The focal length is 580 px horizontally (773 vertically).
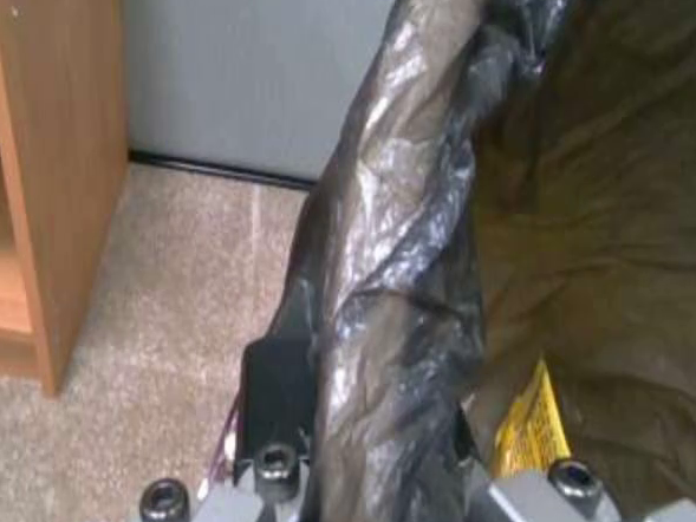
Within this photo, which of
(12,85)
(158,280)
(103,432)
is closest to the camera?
(12,85)

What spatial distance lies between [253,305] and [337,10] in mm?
270

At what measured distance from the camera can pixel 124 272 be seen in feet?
2.185

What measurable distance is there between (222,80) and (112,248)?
20.6cm

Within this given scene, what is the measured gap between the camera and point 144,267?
2.225 ft

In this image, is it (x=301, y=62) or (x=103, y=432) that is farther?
(x=301, y=62)

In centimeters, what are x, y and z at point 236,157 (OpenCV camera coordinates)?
(-15.2, -10.5, 79.2)

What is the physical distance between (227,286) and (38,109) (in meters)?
0.295

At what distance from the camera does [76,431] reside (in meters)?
0.539

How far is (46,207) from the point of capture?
0.474 meters

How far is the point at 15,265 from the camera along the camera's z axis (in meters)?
0.550

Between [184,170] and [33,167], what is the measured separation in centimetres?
35.7

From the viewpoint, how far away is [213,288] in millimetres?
683

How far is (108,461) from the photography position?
531 millimetres

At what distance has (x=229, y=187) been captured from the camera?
0.794 metres

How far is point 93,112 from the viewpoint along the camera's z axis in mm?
584

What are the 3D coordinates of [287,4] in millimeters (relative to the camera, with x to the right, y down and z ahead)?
(-70, -218, 672)

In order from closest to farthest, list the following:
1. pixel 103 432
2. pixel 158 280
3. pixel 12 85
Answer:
pixel 12 85 < pixel 103 432 < pixel 158 280

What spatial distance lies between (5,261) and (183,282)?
0.641 ft

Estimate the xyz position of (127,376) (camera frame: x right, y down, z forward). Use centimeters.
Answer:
(-23.1, 9.0, 58.7)

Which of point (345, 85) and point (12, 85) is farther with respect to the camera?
point (345, 85)

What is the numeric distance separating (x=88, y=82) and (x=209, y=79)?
19.2cm
